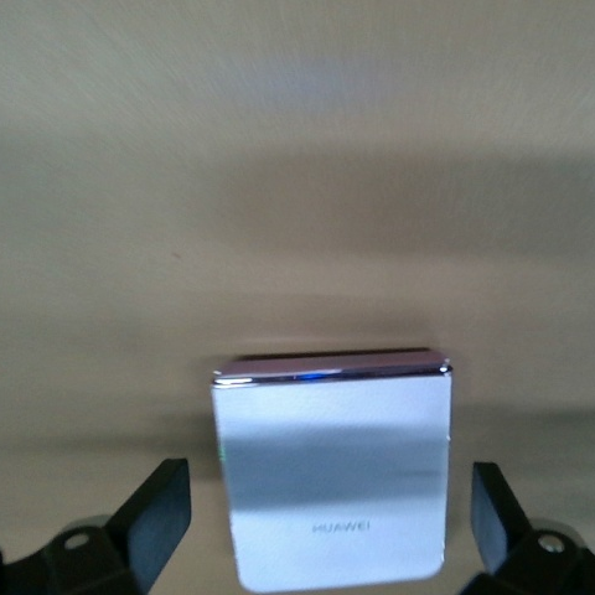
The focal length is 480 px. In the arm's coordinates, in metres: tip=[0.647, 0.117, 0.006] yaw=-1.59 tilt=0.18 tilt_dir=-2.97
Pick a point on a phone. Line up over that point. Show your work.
Phone: at (331, 479)
Going straight down, the gripper lands at: (336, 474)
Error right in the image ≈ -0.002 m
Error up in the image ≈ 0.000 m
Image right, in the arm's axes = (cos(yaw), sin(yaw)) = (cos(-1.59), sin(-1.59)) = (-0.019, -1.000)
Image up, in the arm's axes = (-sin(yaw), cos(yaw)) = (1.000, -0.019)
Move = error right × image right + error up × image up = -0.002 × (-0.019, -1.000) + 0.000 × (1.000, -0.019) = (0.000, 0.002) m
Goal = tip + move = (0.647, 0.117) + (0.000, 0.002) = (0.647, 0.119) m
Distance to move = √(0.000² + 0.002²) = 0.002 m
Lined up before the move (within 0.02 m)? 0.002 < 0.02, so yes
